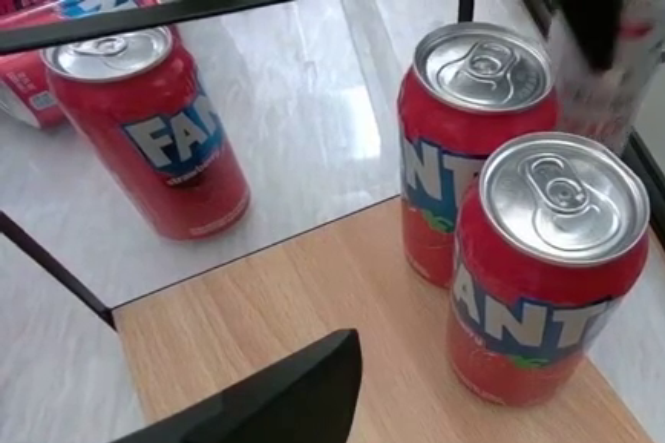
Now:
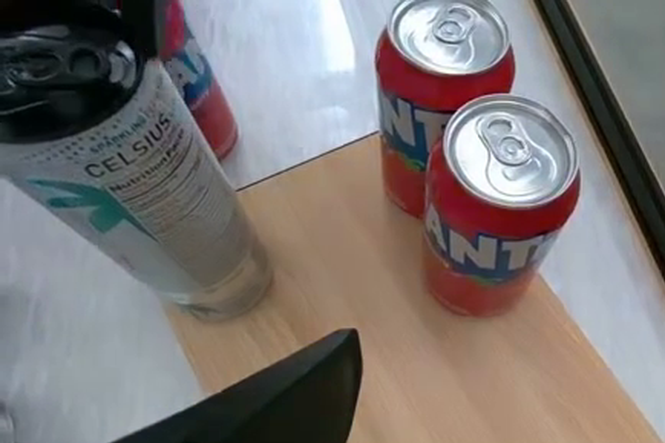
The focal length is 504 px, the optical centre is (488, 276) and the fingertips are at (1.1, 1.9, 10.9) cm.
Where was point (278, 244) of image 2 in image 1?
[279, 315]
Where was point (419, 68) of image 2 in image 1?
[448, 104]
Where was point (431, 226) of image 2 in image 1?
[461, 293]
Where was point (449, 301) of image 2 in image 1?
[480, 387]
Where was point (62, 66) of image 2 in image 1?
out of view
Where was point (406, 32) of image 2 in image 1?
[434, 69]
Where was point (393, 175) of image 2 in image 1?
[415, 238]
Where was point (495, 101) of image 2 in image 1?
[540, 141]
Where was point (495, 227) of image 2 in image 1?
[544, 291]
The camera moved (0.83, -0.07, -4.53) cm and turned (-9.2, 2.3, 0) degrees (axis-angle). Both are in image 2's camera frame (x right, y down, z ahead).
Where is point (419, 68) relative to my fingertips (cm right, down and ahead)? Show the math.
Same point in image 1: (448, 104)
Lens distortion: small
With the camera's turn undone = (448, 104) rotated by (9.2, -2.3, 0) degrees = (424, 7)
Disparity in y = 7 − 68 = -61 px
Pixels from centre = 7 − 276 = -269 px
Depth = (focal length × move down − pixels from centre × move ahead) ÷ disparity = (504 × (-0.07) − (-269) × (-4.53)) ÷ (-61) = (-35.28 − 1218.57) ÷ (-61) = -1253.85 ÷ (-61) = 20.6 cm
Right of the camera = (x − centre x) × depth ÷ focal length = (419 − 488) × 20.6 ÷ 504 = -2.8 cm
Down from the camera = (y − centre y) × depth ÷ focal length = (68 − 276) × 20.6 ÷ 504 = -8.5 cm
Offset = (right, down, depth) − fingertips = (-2.8, -8.5, 20.6) − (1.1, 1.9, 10.9) = (-3.9, -10.4, 9.7) cm
Between the fingers? no
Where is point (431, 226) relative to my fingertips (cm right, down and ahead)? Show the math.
Same point in image 1: (461, 293)
Lens distortion: small
With the camera's turn undone = (461, 293) rotated by (9.2, -2.3, 0) degrees = (440, 212)
Disparity in y = 212 − 226 = -14 px
Pixels from centre = 212 − 276 = -64 px
Depth = (focal length × move down − pixels from centre × move ahead) ÷ disparity = (504 × (-0.07) − (-64) × (-4.53)) ÷ (-14) = (-35.28 − 289.92) ÷ (-14) = -325.2 ÷ (-14) = 23.2 cm
Right of the camera = (x − centre x) × depth ÷ focal length = (431 − 488) × 23.2 ÷ 504 = -2.6 cm
Down from the camera = (y − centre y) × depth ÷ focal length = (226 − 276) × 23.2 ÷ 504 = -2.3 cm
Offset = (right, down, depth) − fingertips = (-2.6, -2.3, 23.2) − (1.1, 1.9, 10.9) = (-3.7, -4.2, 12.3) cm
Between the fingers? no
